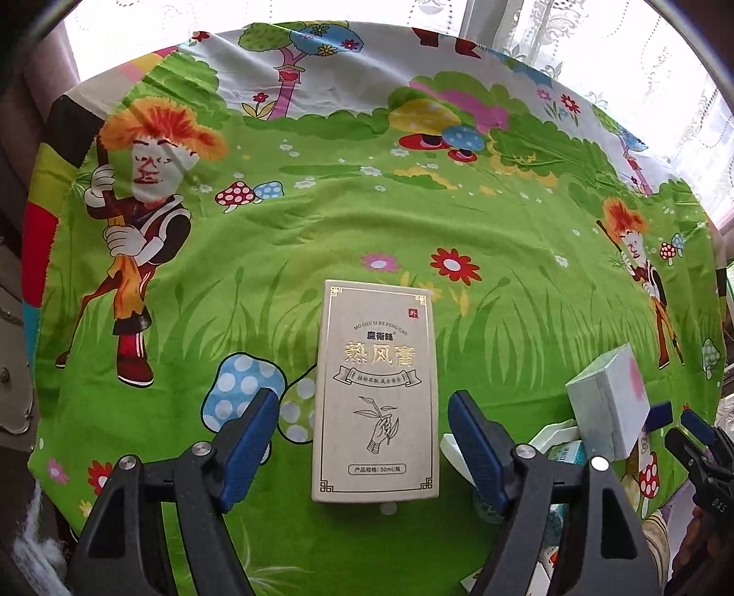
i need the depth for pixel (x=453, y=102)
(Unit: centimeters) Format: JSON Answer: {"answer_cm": 27.6}
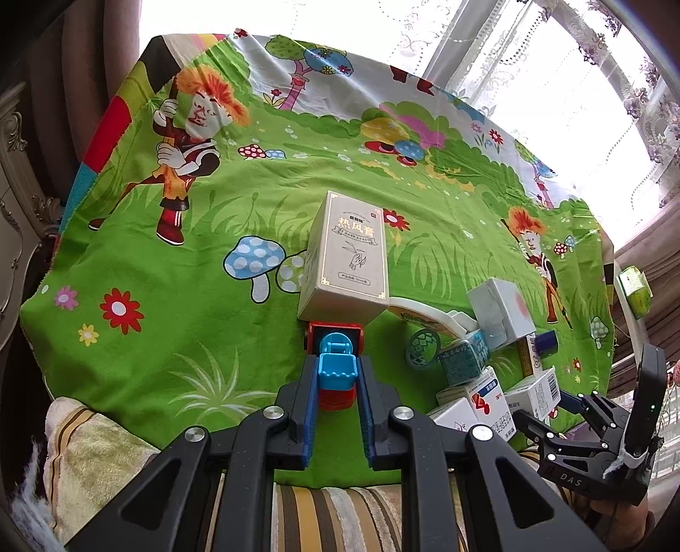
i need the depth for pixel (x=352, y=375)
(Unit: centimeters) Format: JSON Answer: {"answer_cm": 10.6}
